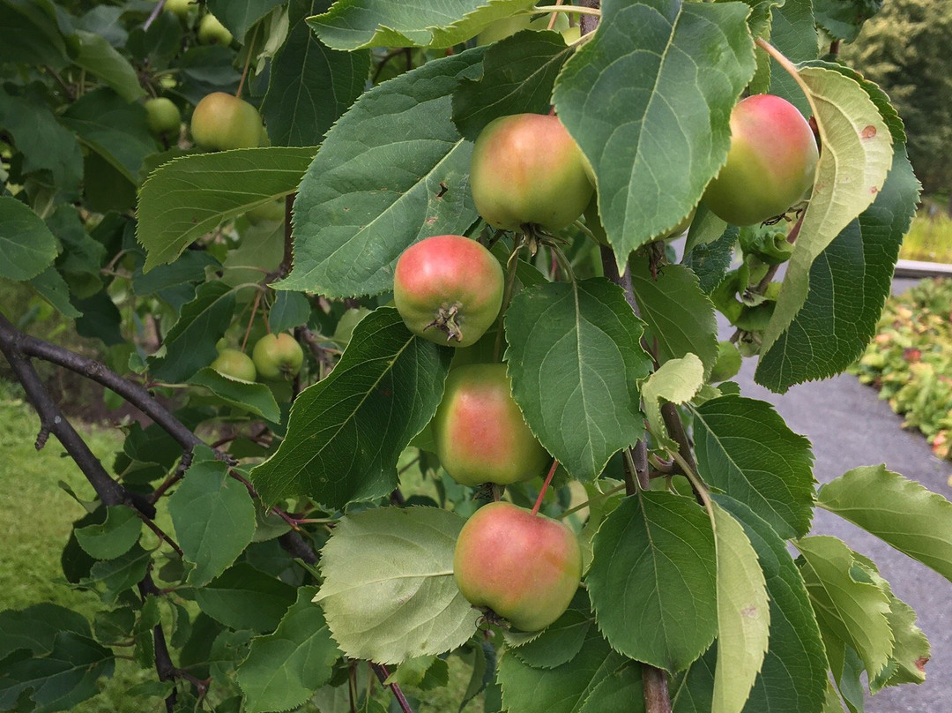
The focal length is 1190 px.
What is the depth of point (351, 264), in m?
0.409
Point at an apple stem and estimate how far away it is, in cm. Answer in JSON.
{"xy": [508, 293], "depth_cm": 42.9}
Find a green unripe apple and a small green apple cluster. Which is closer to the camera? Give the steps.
Green unripe apple: pixel (763, 162), depth ≈ 37.0 cm
Small green apple cluster: pixel (262, 359), depth ≈ 85.2 cm
Depths: 37.0 < 85.2
Closer to the camera: green unripe apple
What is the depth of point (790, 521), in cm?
44.5
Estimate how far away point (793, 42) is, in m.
0.498
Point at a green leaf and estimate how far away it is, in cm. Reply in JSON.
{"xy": [835, 178], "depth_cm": 37.6}
